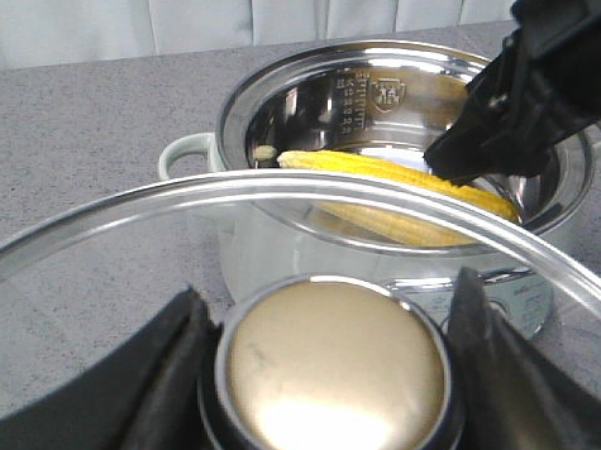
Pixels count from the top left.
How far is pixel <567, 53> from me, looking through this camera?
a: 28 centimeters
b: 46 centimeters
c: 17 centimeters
a: 28 centimeters
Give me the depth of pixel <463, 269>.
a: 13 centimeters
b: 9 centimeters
a: 13 centimeters
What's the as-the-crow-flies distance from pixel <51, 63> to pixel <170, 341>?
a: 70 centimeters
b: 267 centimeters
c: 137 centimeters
a: 70 centimeters
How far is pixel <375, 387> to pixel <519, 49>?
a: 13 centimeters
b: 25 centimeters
b: 25 centimeters
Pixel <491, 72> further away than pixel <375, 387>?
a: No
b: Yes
b: Yes
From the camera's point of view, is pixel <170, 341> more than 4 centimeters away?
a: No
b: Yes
b: Yes
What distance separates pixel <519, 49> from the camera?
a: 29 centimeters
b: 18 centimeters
a: 29 centimeters
